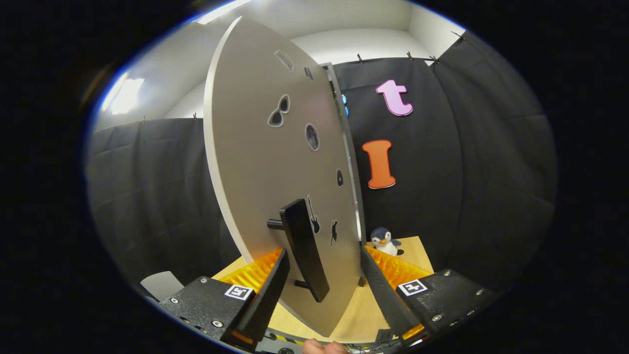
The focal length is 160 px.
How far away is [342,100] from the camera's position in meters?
0.38

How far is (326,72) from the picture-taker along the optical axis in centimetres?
37.7

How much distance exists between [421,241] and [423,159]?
1.886 ft

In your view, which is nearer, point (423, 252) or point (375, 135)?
point (423, 252)

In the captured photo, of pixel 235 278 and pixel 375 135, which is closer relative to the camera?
pixel 235 278

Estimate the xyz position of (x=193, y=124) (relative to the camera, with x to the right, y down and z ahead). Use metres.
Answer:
(-1.071, -0.538, 1.069)

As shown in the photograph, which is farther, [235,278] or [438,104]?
[438,104]

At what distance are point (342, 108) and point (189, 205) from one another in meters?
1.26

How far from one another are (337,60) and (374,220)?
1193 millimetres

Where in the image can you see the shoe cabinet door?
(266, 146)

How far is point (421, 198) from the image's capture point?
0.76m

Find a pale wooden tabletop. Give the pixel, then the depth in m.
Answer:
[410, 255], 0.589 m

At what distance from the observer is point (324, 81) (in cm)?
34.7

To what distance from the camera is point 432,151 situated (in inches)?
27.16

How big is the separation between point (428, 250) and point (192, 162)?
1874 millimetres

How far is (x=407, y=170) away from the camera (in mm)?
767

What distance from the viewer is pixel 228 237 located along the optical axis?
43.59 inches

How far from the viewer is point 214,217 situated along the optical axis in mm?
1078

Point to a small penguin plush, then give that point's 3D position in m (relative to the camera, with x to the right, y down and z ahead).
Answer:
(386, 242), at (0.305, 0.317, 0.595)

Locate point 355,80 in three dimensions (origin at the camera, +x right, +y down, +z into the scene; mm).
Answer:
(229, -652, 774)
